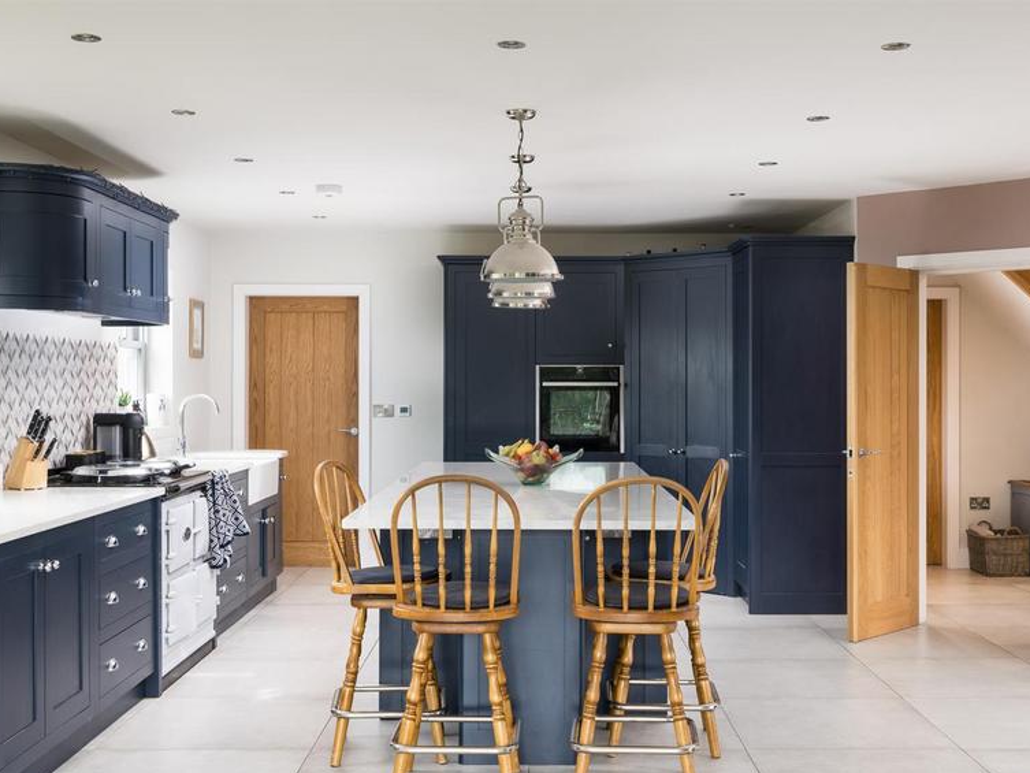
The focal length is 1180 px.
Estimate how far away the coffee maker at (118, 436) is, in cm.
607.4
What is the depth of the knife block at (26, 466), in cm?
497.7
